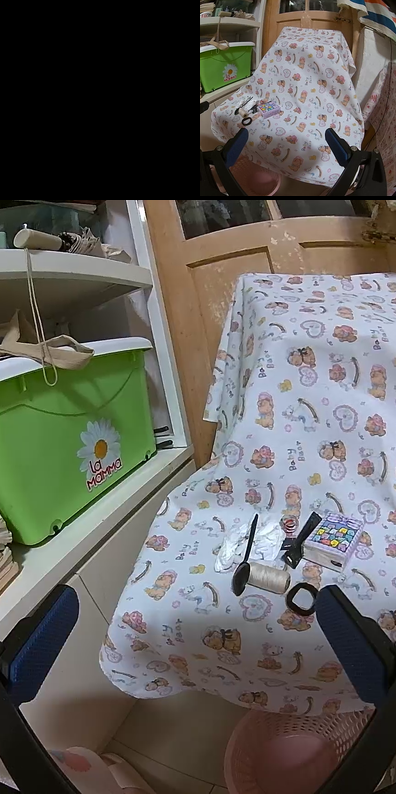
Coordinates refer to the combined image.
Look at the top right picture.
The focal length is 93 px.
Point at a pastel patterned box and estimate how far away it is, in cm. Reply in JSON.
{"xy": [268, 109], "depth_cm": 31.7}
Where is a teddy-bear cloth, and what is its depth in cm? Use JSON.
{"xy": [309, 93], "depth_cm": 34.4}
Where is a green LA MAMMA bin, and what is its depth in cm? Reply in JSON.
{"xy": [223, 66], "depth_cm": 42.9}
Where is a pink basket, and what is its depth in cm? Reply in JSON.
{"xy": [255, 177], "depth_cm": 40.4}
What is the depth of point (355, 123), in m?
0.278
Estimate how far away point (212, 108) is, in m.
0.408
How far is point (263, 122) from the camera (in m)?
0.300
